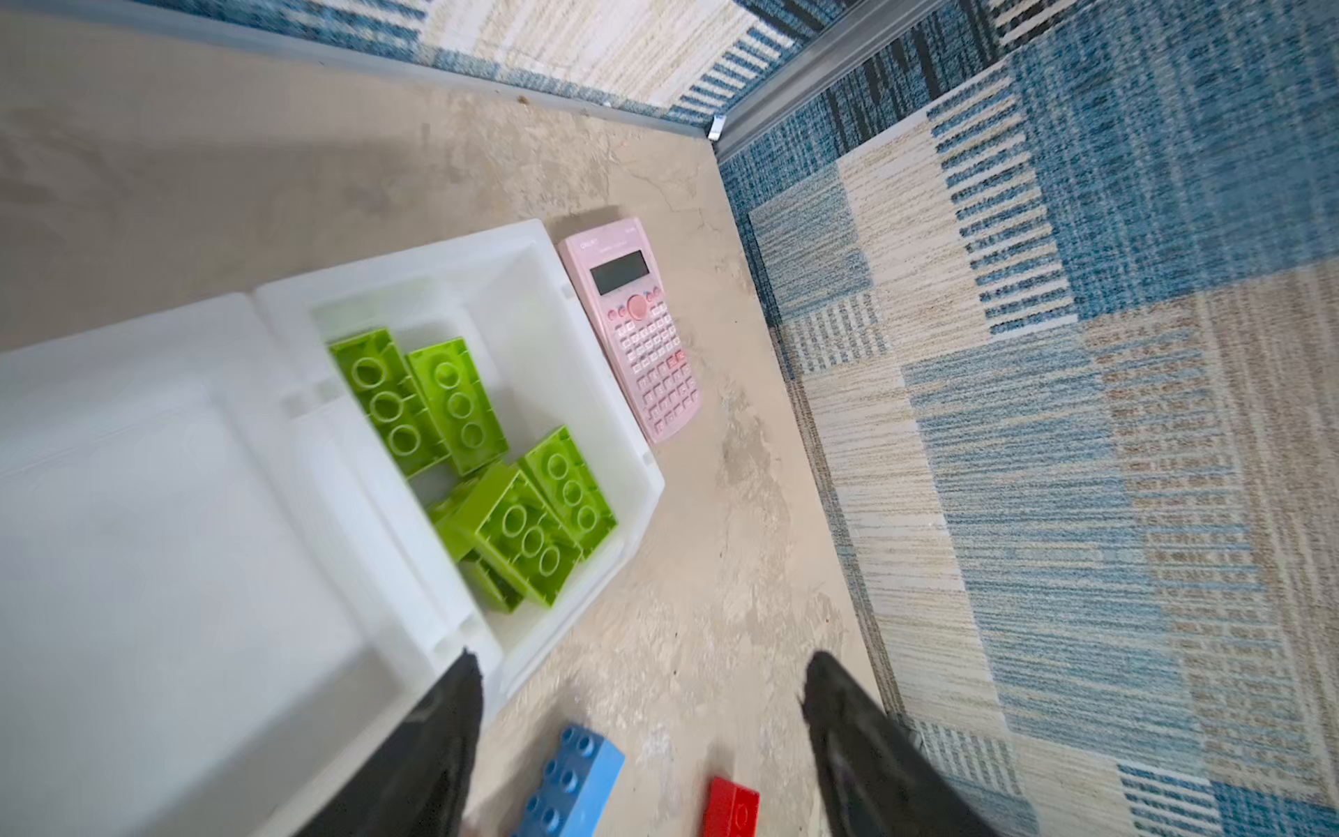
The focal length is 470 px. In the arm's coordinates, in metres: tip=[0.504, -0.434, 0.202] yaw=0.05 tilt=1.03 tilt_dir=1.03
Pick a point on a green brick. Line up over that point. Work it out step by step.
Green brick: pixel (527, 547)
Going straight down, the gripper lands at: (446, 635)
Offset right in the picture: about 0.047 m
Offset up in the picture: about 0.030 m
Picture right, in the arm's axes = (cos(yaw), sin(yaw)) = (cos(0.05), sin(0.05)) = (0.999, 0.050)
Picture up, in the arm's axes = (-sin(yaw), cos(yaw)) = (-0.050, 0.999)
Move = offset right * picture right + offset up * picture up = 0.047 * (0.999, 0.050) + 0.030 * (-0.050, 0.999) = (0.045, 0.032) m
Goal = tip + move = (0.504, -0.434) + (0.045, 0.032) = (0.549, -0.402) m
Distance to move = sqrt(0.045^2 + 0.032^2) = 0.055 m
Already lined up (within 0.02 m)? 0.055 >= 0.02, so no
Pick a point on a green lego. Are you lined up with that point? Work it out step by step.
Green lego: pixel (555, 469)
Going straight down, the gripper lands at: (446, 635)
Offset right in the picture: about 0.068 m
Offset up in the picture: about 0.070 m
Picture right, in the arm's axes = (cos(yaw), sin(yaw)) = (cos(0.05), sin(0.05)) = (0.999, 0.050)
Picture up, in the arm's axes = (-sin(yaw), cos(yaw)) = (-0.050, 0.999)
Move = offset right * picture right + offset up * picture up = 0.068 * (0.999, 0.050) + 0.070 * (-0.050, 0.999) = (0.064, 0.073) m
Goal = tip + move = (0.504, -0.434) + (0.064, 0.073) = (0.568, -0.361) m
Distance to move = sqrt(0.064^2 + 0.073^2) = 0.097 m
Lined up (within 0.02 m)? 0.097 >= 0.02, so no
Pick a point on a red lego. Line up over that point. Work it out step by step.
Red lego: pixel (732, 803)
Going straight down, the gripper lands at: (446, 635)
Offset right in the picture: about 0.234 m
Offset up in the picture: about -0.120 m
Picture right, in the arm's axes = (cos(yaw), sin(yaw)) = (cos(0.05), sin(0.05)) = (0.999, 0.050)
Picture up, in the arm's axes = (-sin(yaw), cos(yaw)) = (-0.050, 0.999)
Move = offset right * picture right + offset up * picture up = 0.234 * (0.999, 0.050) + (-0.120) * (-0.050, 0.999) = (0.240, -0.108) m
Goal = tip + move = (0.504, -0.434) + (0.240, -0.108) = (0.744, -0.542) m
Distance to move = sqrt(0.240^2 + (-0.108)^2) = 0.263 m
Already lined up (within 0.02 m)? 0.263 >= 0.02, so no
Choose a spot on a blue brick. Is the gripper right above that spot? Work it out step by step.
Blue brick: pixel (565, 809)
Going straight down, the gripper lands at: (446, 635)
Offset right in the picture: about 0.092 m
Offset up in the picture: about -0.085 m
Picture right, in the arm's axes = (cos(yaw), sin(yaw)) = (cos(0.05), sin(0.05)) = (0.999, 0.050)
Picture up, in the arm's axes = (-sin(yaw), cos(yaw)) = (-0.050, 0.999)
Move = offset right * picture right + offset up * picture up = 0.092 * (0.999, 0.050) + (-0.085) * (-0.050, 0.999) = (0.096, -0.080) m
Goal = tip + move = (0.504, -0.434) + (0.096, -0.080) = (0.600, -0.514) m
Distance to move = sqrt(0.096^2 + (-0.080)^2) = 0.125 m
Lined up (within 0.02 m)? 0.125 >= 0.02, so no
